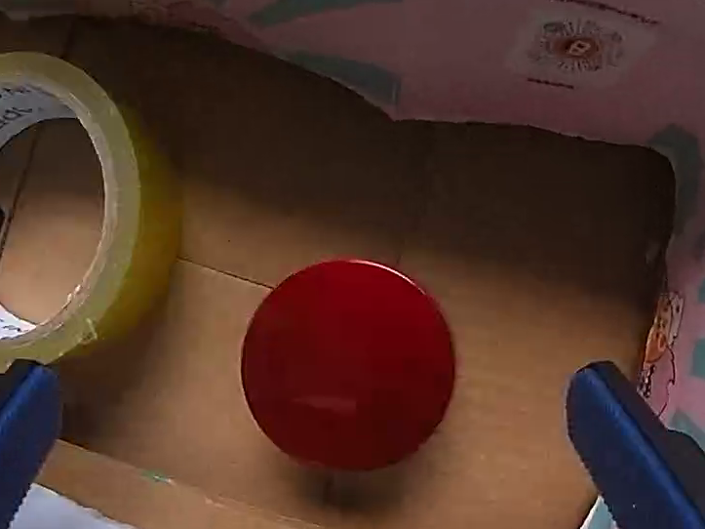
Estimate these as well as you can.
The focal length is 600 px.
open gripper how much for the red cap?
5.0 centimeters
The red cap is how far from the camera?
13.3 centimeters
